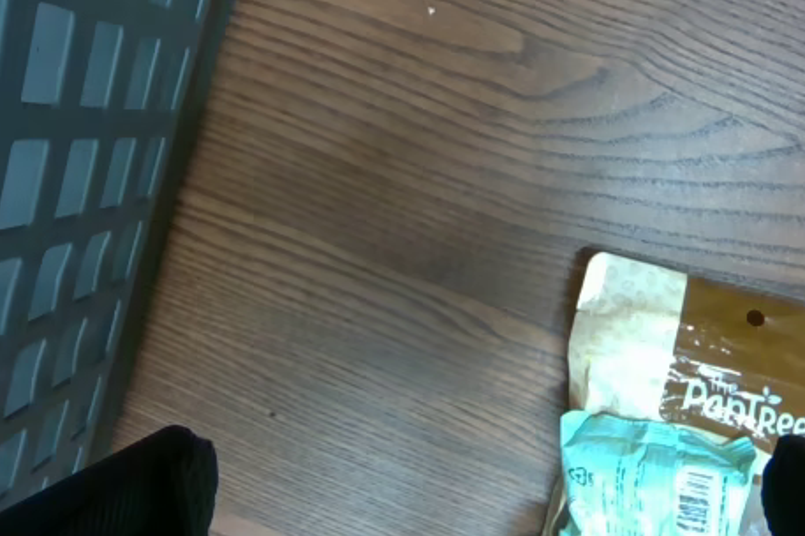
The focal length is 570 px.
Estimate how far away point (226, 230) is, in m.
0.280
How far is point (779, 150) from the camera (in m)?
0.257
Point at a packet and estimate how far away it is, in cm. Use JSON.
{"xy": [700, 355], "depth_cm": 24.3}
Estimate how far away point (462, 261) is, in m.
0.275
